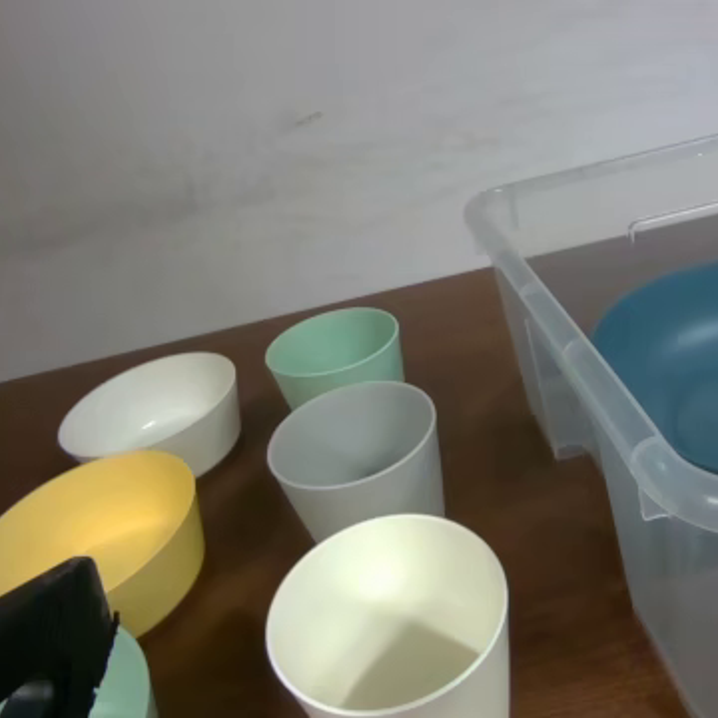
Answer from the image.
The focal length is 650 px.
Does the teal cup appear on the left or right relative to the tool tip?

Hmm, left.

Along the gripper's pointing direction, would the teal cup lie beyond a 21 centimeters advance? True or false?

true

